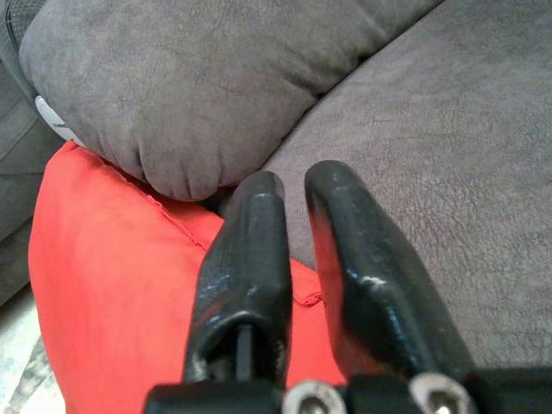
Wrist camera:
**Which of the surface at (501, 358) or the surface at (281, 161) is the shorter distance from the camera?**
surface at (501, 358)

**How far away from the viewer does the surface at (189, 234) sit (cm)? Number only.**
26.3

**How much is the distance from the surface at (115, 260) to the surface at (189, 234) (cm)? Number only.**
5.7

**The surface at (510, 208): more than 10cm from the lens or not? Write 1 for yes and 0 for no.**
1

